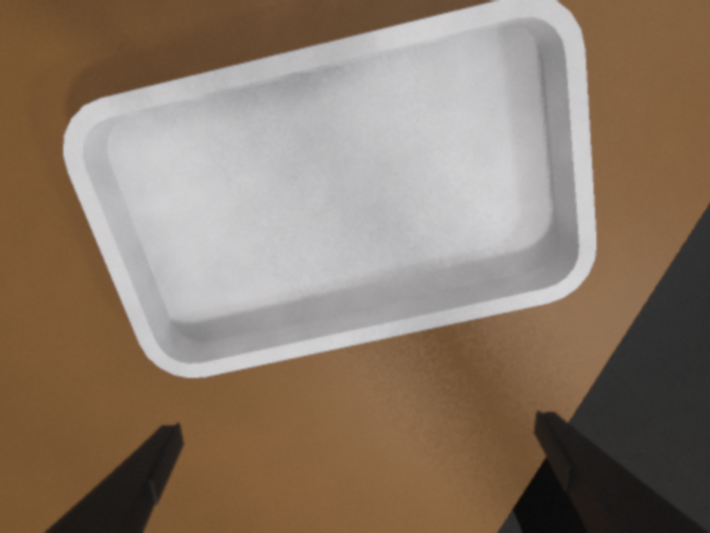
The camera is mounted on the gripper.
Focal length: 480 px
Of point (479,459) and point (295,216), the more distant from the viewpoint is point (479,459).
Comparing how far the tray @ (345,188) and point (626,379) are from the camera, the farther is point (626,379).
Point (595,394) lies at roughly 1.19 m from the camera.
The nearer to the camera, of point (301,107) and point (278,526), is point (301,107).
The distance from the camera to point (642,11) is 0.21 m.
